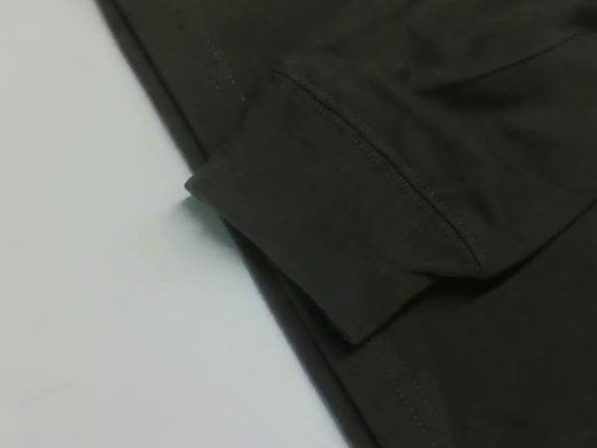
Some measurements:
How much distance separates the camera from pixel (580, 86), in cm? 32.9
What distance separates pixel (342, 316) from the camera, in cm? 29.3
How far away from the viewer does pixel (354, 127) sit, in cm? 31.9
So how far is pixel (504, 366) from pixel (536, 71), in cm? 11.4
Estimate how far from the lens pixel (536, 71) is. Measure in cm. 33.1
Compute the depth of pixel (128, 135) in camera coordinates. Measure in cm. 32.1
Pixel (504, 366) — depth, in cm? 29.0
